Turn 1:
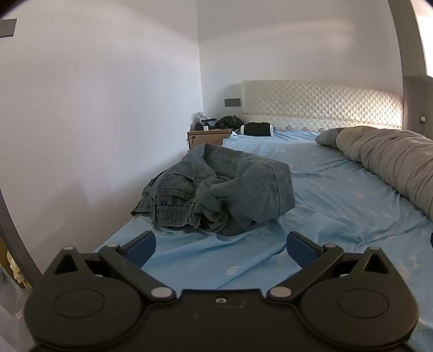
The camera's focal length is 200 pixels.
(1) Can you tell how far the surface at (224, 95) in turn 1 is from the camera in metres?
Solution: The surface at (224, 95) in turn 1 sits about 1.96 m away.
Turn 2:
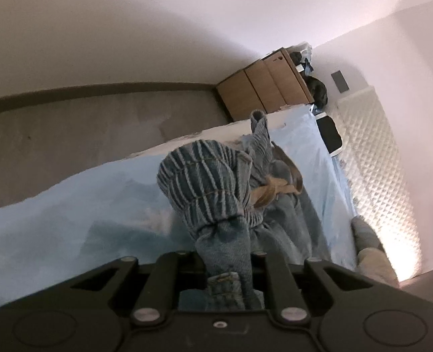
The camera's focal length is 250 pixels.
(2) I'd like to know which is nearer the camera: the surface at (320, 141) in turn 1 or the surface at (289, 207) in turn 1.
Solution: The surface at (289, 207) in turn 1, I think.
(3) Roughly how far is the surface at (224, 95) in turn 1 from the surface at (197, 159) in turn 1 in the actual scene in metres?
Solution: It comes to 1.65 m.
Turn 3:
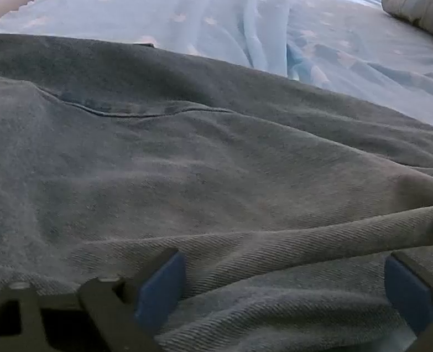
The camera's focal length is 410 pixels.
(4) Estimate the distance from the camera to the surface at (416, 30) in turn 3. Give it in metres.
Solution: 0.88 m.
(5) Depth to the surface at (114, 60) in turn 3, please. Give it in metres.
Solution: I'd say 0.24 m.
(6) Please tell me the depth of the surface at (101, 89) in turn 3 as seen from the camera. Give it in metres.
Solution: I'd say 0.24 m.
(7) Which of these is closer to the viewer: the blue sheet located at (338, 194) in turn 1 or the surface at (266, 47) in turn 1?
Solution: It looks like the blue sheet located at (338, 194) in turn 1 is nearer.
